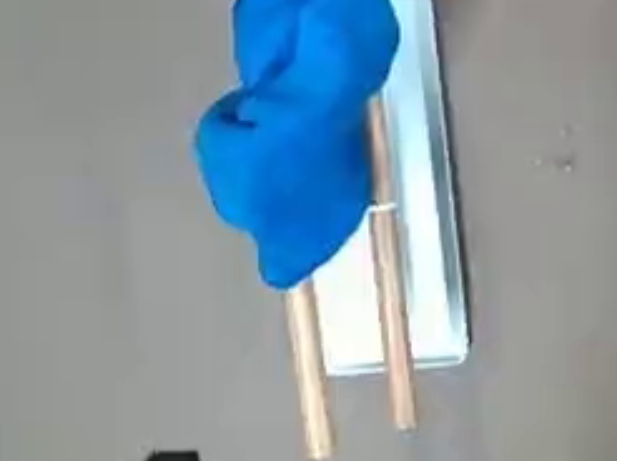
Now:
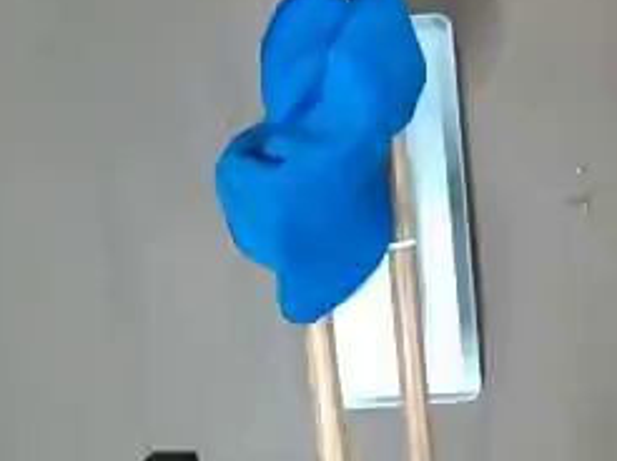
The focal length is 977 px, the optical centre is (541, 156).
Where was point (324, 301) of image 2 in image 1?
[304, 264]
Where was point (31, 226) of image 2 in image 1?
[15, 200]
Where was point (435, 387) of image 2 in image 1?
[420, 351]
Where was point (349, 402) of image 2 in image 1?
[333, 367]
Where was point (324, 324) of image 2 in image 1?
[305, 288]
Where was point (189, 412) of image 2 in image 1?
[179, 381]
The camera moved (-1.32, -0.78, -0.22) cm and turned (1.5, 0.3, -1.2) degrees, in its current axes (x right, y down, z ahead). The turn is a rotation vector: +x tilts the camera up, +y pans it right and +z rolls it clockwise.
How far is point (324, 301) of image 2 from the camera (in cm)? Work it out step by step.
Match in image 1: (304, 264)
Lens distortion: small
Corrected for the turn = (304, 264) rotated by (-1.5, -0.3, 1.2) degrees = (295, 285)
Disparity in x = 295 - 324 = -29 px
Pixels from centre = 295 - 541 = -246 px
Depth = (focal length * move right - pixels from centre * move ahead) / disparity = (977 * (-1.32) - (-246) * (-0.22)) / (-29) = (-1289.64 - 54.12) / (-29) = -1343.76 / (-29) = 46.3 cm
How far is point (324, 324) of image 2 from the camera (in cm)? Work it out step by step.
Match in image 1: (305, 288)
Lens distortion: small
Corrected for the turn = (305, 288) rotated by (-1.5, -0.3, 1.2) degrees = (296, 309)
Disparity in x = 296 - 324 = -28 px
Pixels from centre = 296 - 541 = -245 px
Depth = (focal length * move right - pixels from centre * move ahead) / disparity = (977 * (-1.32) - (-245) * (-0.22)) / (-28) = (-1289.64 - 53.9) / (-28) = -1343.54 / (-28) = 48.0 cm
